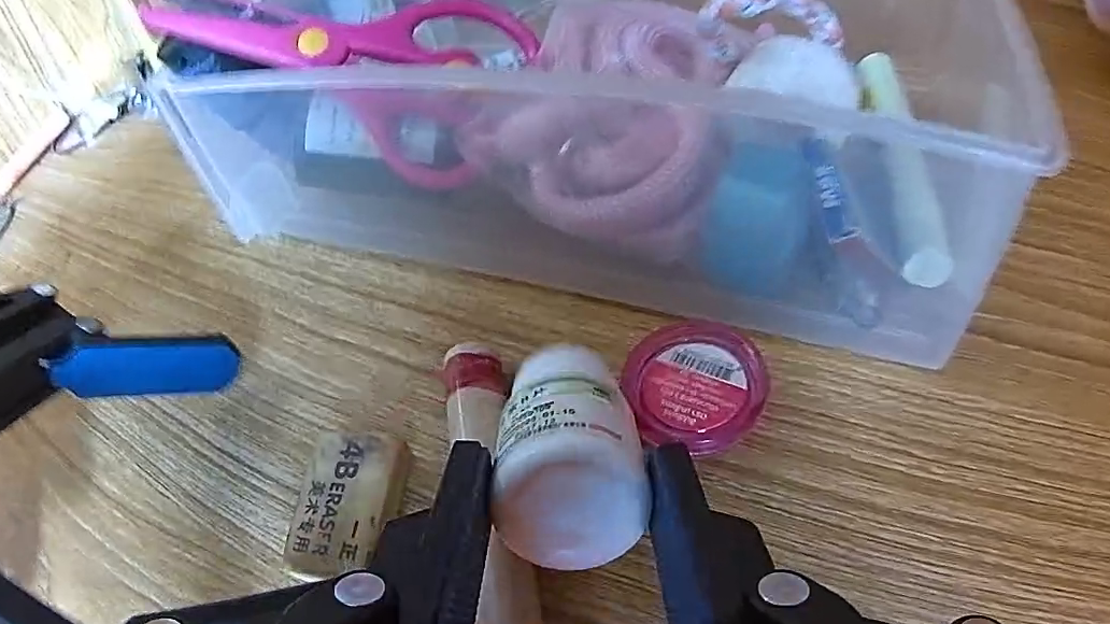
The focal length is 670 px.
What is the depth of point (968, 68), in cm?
18.1
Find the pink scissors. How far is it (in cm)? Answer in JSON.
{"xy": [219, 20], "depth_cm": 16.9}
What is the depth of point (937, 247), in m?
0.12
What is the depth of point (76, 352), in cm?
14.3
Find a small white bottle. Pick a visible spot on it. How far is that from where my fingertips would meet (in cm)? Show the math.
Where the fingertips would meet: pixel (569, 485), depth ~ 12.9 cm
Small white bottle: pixel (572, 472), depth ~ 11.0 cm
Ahead = object depth - fingertip depth = 11.0 - 12.9 = -1.9 cm
Right of the fingertips ~ 0.0 cm
Down from the fingertips ~ -0.8 cm
Total distance = sqrt(ahead**2 + right**2 + down**2) = sqrt((-1.9)**2 + 0.0**2 + (-0.8)**2) = 2.1 cm
